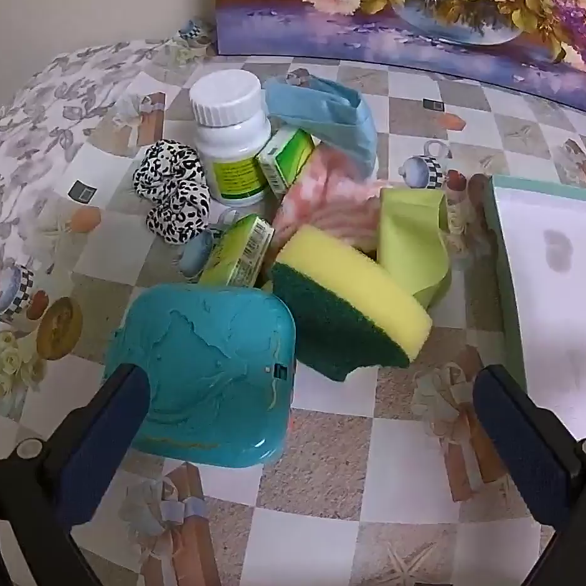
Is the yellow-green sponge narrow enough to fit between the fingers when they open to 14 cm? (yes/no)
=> yes
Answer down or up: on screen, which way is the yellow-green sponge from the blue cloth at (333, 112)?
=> down
